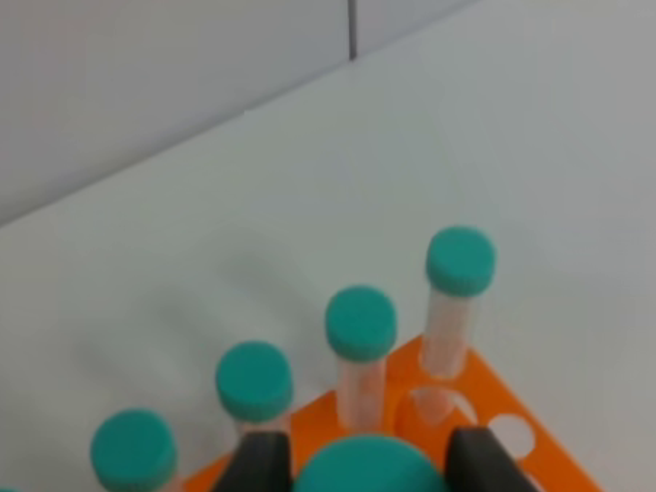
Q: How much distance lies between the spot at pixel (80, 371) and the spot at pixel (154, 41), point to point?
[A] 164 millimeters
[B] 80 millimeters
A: [A]
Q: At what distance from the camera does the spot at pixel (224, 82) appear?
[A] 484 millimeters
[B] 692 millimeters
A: [A]
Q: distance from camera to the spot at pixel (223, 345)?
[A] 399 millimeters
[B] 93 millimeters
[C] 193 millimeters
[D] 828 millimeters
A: [A]
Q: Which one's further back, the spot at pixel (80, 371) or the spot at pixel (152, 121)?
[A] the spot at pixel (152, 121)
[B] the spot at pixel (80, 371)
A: [A]
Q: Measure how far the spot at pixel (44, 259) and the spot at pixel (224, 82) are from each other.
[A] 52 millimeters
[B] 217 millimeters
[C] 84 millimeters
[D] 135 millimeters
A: [D]
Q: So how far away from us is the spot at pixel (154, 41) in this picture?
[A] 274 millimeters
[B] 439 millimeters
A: [B]
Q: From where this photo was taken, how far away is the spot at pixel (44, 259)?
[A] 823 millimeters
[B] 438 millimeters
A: [B]
